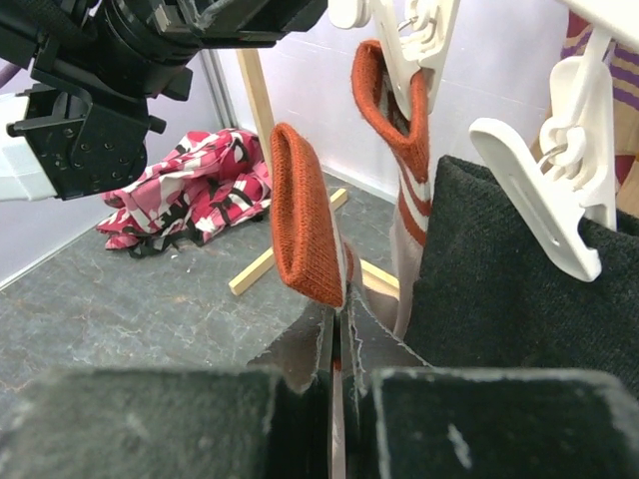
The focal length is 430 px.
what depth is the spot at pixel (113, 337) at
I'd say 65.0 centimeters.
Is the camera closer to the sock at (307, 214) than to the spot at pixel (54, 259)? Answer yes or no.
yes
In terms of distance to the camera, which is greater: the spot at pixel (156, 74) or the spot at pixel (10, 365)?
The spot at pixel (10, 365) is the farther one.
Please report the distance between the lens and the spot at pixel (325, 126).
Somewhere near 82.8 centimeters.
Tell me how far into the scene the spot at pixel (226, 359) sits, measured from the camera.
About 60.3 centimeters.
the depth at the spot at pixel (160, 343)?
Maybe 63.3 centimeters.
